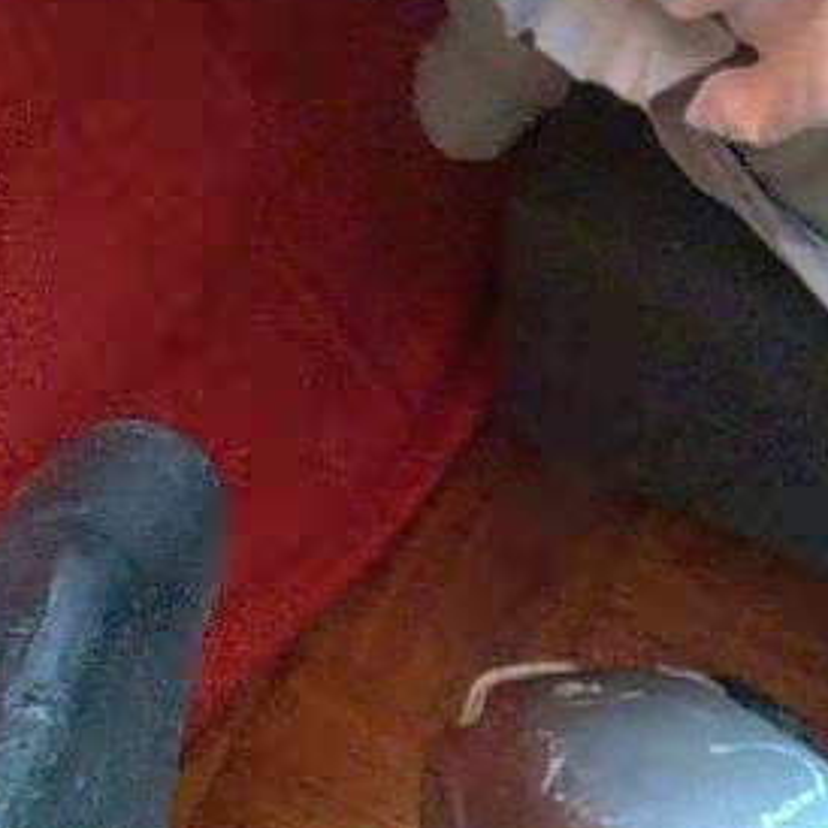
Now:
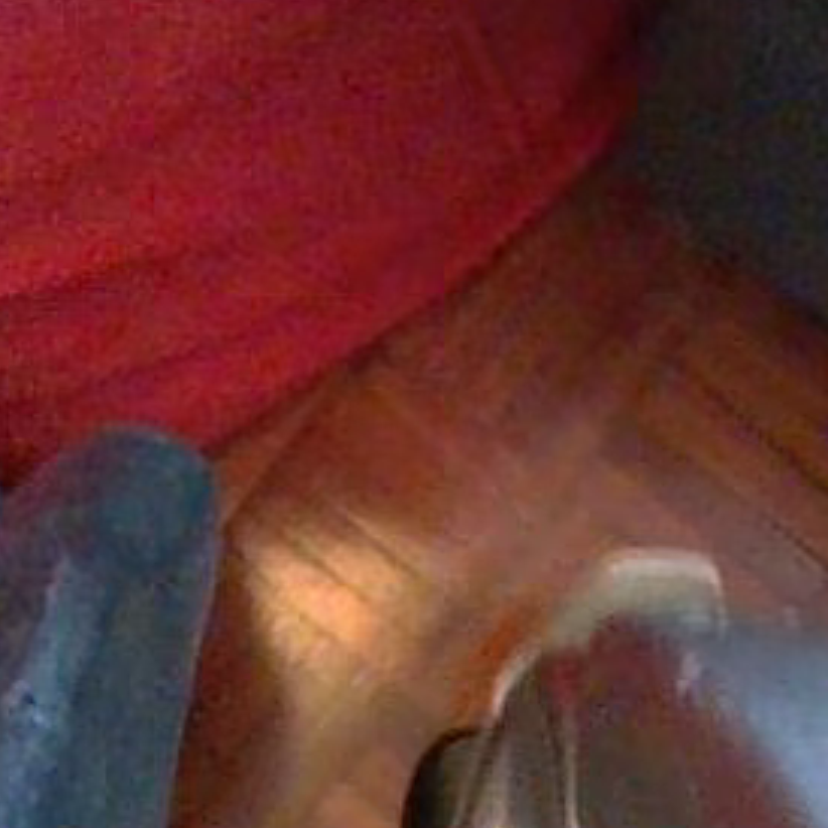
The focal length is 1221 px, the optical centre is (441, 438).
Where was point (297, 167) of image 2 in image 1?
hidden
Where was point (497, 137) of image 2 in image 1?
[376, 420]
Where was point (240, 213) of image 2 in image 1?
hidden
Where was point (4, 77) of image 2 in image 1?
out of view
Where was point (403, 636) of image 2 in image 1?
out of view
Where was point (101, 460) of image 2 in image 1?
on the gripper
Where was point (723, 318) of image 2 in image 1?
[640, 557]
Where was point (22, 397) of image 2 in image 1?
out of view
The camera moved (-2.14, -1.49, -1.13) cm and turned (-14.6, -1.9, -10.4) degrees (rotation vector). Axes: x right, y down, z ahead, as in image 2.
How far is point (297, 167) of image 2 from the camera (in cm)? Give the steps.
In image 1: hidden, so can't triangulate
Depth by eye ≈ 43.0 cm
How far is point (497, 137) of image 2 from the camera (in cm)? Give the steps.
In image 1: (376, 420)
Lens distortion: small
Corrected for the turn = (376, 420) rotated by (14.6, 1.9, 10.4) degrees = (448, 94)
Disparity in x = 448 - 497 = -49 px
Pixels from centre = 448 - 441 = 7 px
Depth = (focal length × move right - pixels from centre × move ahead) / disparity = (1221 × (-2.14) - 7 × (-1.13)) / (-49) = (-2612.94 - (-7.91)) / (-49) = -2605.03 / (-49) = 53.2 cm
